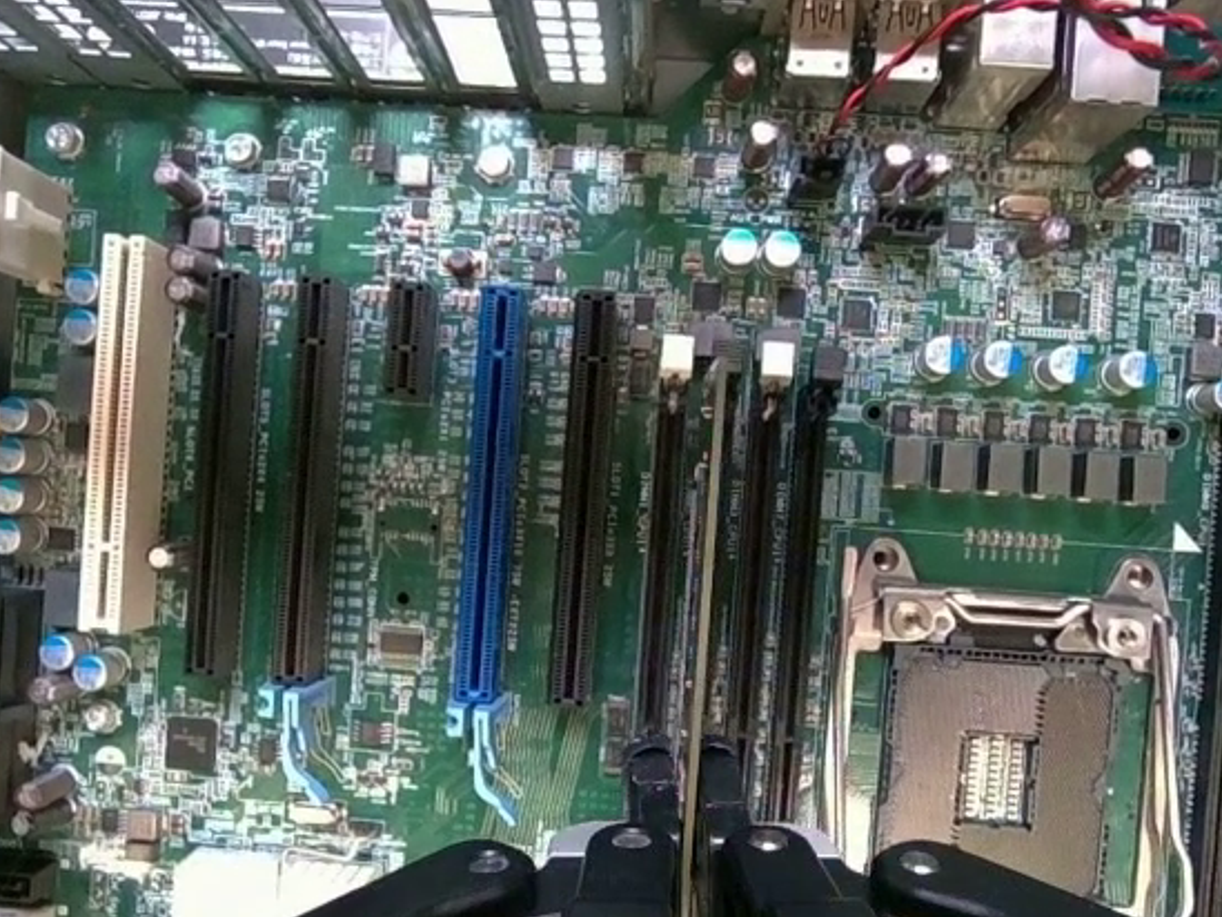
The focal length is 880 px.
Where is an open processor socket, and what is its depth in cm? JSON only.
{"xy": [1002, 751], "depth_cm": 19.3}
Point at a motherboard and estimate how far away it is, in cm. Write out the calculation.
Position in the image: (392, 628)
Edges: (12, 555), (1209, 531)
Apparent size = √((1209 − 12)² + (555 − 531)²) = 1197 px
Physical size ≈ 27.1 cm
Distance = focal length × physical size ÷ apparent size = 880 × 27.1 ÷ 1197 = 19.9 cm
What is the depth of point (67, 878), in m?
0.20
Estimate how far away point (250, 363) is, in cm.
19.7
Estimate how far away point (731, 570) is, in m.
0.19
